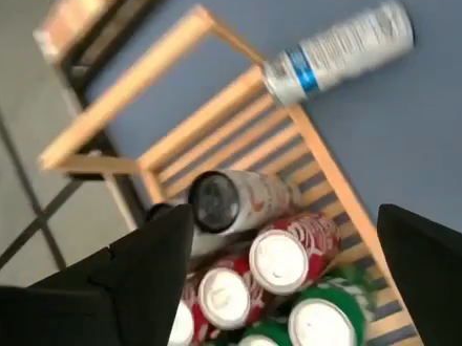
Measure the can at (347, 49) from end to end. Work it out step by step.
Real size ≈ 15.2 cm
Endpoints: (268, 87), (408, 21)
Size in pixels = √((408 − 268)² + (87 − 21)²) = 155 px
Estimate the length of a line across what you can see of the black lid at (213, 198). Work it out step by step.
Real size ≈ 5.1 cm
Endpoints: (205, 172), (224, 230)
Size in pixels = √((224 − 205)² + (230 − 172)²) = 61 px
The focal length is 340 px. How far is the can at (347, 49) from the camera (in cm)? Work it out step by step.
Depth = focal length × real size / size in pixels = 340 × 15.2 / 155 = 33.3 cm
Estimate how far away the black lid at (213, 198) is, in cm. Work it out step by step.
Depth = focal length × real size / size in pixels = 340 × 5.1 / 61 = 28.4 cm
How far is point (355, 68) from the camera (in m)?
0.351
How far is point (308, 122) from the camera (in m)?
0.402
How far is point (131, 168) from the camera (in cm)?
47.9
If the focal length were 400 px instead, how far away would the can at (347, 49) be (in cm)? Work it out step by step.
Depth = focal length × real size / size in pixels = 400 × 15.2 / 155 = 39.2 cm
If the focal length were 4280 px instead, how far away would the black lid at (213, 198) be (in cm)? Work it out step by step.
Depth = focal length × real size / size in pixels = 4280 × 5.1 / 61 = 357.8 cm
